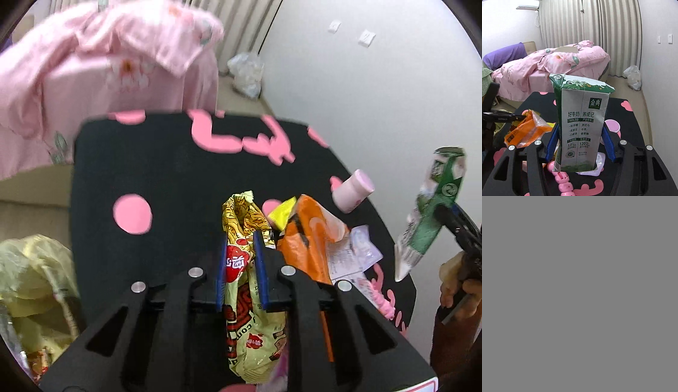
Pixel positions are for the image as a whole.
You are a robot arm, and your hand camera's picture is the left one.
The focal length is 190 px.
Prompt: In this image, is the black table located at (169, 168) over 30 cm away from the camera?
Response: No.

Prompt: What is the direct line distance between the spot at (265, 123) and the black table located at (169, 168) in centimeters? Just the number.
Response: 24.3

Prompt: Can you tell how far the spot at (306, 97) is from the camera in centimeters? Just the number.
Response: 105.4

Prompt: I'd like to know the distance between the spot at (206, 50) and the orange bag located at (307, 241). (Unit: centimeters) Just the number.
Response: 41.5

